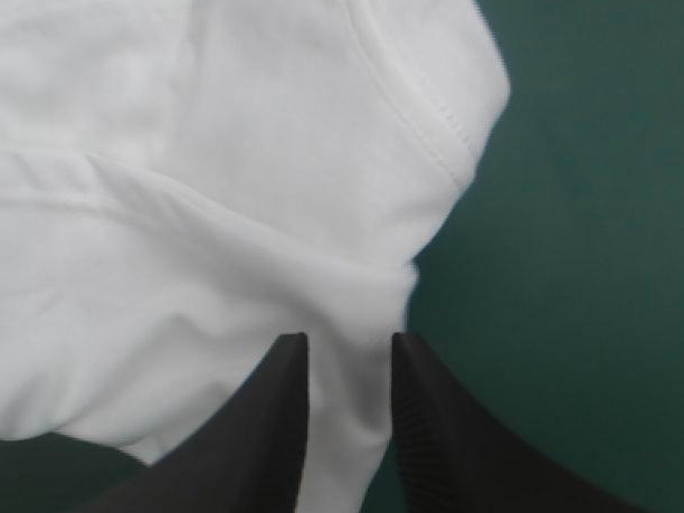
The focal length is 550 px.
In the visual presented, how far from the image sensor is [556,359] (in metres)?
0.214

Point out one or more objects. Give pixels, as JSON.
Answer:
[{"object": "T-shirt", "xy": [208, 200]}]

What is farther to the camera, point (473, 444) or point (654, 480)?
point (654, 480)

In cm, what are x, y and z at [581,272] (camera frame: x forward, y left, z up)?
(20.8, -8.9, -0.6)

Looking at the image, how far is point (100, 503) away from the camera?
64 mm

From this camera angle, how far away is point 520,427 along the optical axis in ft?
0.706

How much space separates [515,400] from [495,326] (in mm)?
29

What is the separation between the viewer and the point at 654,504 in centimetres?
21.5

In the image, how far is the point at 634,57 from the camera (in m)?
0.190

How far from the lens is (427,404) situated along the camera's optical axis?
0.293ft

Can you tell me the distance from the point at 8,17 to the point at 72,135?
5.0 cm

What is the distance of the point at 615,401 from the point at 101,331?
0.187 meters

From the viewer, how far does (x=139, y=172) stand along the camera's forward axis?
18.7 cm

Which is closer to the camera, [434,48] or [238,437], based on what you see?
[238,437]

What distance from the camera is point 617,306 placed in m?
0.210

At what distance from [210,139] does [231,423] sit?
124 mm

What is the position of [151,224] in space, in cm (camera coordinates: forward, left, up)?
(18.9, 6.5, 1.1)

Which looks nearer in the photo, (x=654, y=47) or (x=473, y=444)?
(x=473, y=444)
